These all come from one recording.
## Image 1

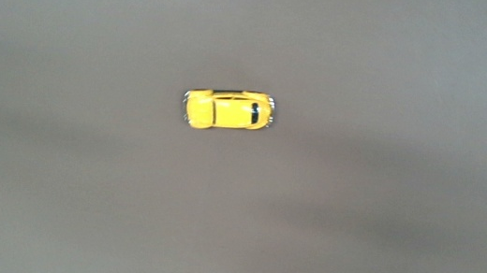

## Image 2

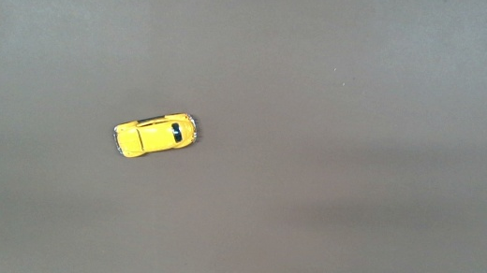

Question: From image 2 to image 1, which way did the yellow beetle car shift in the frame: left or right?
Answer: Right.

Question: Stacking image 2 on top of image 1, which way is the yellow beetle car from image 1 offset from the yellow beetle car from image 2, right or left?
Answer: Right.

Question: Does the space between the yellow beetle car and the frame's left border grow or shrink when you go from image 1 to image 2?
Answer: Shrink.

